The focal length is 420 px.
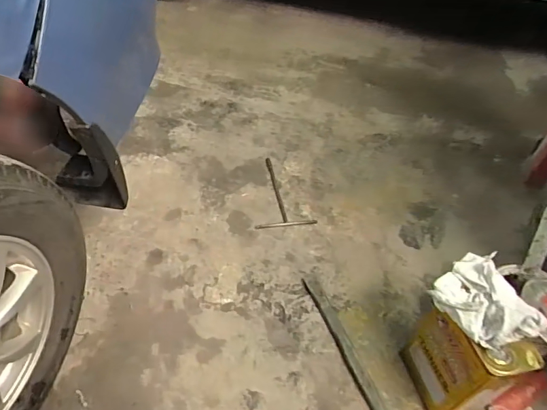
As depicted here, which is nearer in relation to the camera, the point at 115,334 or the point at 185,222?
the point at 115,334

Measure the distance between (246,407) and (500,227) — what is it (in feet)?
2.503

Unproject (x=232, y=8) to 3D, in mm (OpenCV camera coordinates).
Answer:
(-233, -1118, 2352)

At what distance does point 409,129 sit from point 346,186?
41.3cm

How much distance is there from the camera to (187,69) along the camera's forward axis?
1.901 metres

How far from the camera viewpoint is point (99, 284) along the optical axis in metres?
1.080

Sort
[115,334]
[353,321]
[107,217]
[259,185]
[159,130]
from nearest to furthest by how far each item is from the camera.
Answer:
[115,334]
[353,321]
[107,217]
[259,185]
[159,130]

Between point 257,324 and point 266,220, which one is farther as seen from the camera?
point 266,220

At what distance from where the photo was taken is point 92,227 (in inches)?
48.32

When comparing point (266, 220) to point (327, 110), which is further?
point (327, 110)

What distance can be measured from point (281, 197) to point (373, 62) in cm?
100.6

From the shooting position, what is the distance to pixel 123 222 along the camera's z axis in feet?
4.084

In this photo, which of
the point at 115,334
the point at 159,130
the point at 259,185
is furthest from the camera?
the point at 159,130

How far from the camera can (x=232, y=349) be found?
0.990 metres

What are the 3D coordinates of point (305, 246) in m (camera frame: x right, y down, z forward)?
(0.093, 0.121, 1.239)

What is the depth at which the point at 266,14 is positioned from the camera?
229.1 centimetres

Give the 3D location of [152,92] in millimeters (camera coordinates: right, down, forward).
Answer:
(-518, -481, 1746)

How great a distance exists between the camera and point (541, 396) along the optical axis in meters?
0.884

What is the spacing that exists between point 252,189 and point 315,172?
0.238 m

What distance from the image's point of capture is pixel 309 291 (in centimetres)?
111.5

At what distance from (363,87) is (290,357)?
4.245 feet

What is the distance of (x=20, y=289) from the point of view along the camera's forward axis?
690 millimetres

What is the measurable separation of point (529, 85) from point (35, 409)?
2024 mm
